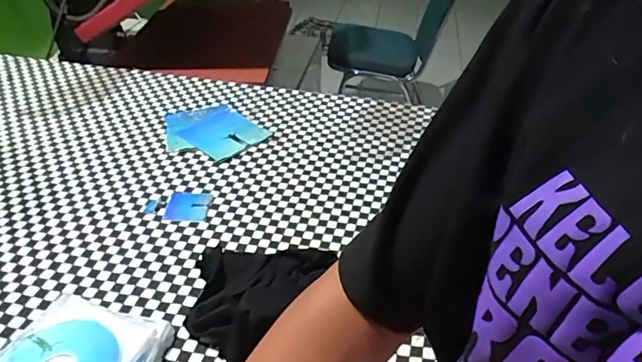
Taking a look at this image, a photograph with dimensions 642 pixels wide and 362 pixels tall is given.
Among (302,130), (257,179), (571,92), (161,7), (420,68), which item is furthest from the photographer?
(420,68)

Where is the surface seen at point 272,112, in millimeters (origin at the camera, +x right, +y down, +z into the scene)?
(-96, -135, 955)

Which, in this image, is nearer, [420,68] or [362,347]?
[362,347]

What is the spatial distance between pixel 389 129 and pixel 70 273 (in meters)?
0.582

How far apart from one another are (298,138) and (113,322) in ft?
1.492

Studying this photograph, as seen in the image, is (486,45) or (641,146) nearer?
(641,146)

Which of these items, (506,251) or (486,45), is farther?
(486,45)

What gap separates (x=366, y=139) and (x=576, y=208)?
693 millimetres

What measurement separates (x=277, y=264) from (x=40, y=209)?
1.237 feet

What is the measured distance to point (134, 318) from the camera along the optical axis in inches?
21.41

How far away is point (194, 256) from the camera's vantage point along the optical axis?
2.095ft

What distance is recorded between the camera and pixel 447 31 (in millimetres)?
2303

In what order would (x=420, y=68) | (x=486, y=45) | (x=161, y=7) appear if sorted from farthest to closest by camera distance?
(x=420, y=68), (x=161, y=7), (x=486, y=45)

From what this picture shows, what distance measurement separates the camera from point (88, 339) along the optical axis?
50.7 centimetres

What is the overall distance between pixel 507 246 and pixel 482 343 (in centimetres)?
6.3

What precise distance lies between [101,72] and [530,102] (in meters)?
1.011

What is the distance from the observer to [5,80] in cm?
100.8

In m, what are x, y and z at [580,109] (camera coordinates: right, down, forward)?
(0.113, -0.031, 0.209)

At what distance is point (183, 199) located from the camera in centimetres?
73.0

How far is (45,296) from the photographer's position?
580 mm

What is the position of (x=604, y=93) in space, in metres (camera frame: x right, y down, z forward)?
(0.119, -0.037, 0.203)

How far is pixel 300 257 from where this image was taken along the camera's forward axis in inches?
23.60

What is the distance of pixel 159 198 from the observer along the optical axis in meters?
0.729
